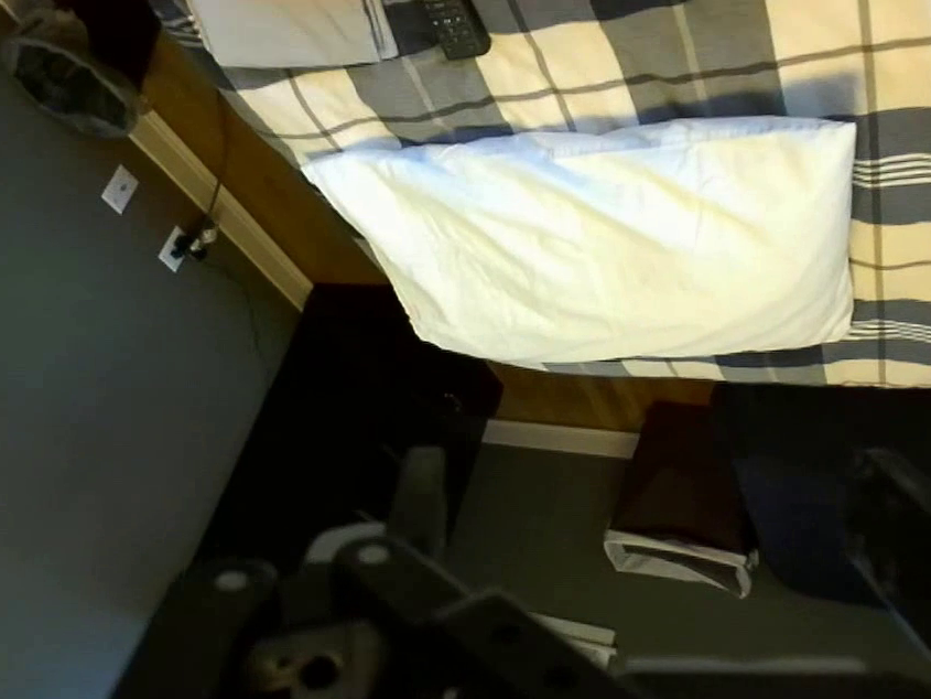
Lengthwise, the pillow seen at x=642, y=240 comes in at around 60.6 cm.
